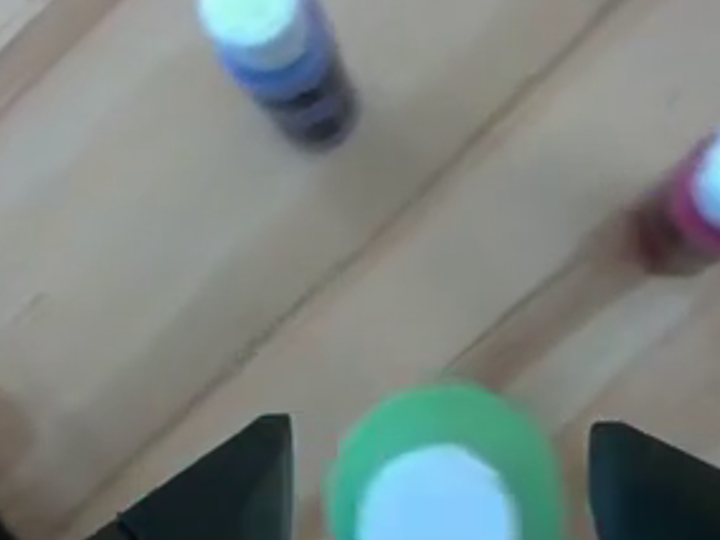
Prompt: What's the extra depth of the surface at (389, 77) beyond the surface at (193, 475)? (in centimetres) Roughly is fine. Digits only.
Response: 24

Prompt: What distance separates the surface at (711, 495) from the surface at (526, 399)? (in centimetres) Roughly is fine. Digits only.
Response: 22

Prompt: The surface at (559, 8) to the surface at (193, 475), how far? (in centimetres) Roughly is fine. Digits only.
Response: 28

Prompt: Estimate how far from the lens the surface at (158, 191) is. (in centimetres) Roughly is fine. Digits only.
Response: 33

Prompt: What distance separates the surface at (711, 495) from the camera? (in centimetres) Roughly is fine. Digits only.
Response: 8

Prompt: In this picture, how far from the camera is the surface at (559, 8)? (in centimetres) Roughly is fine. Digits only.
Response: 32

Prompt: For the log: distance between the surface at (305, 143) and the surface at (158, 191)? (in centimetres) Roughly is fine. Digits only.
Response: 6

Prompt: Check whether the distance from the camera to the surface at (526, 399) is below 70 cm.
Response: yes

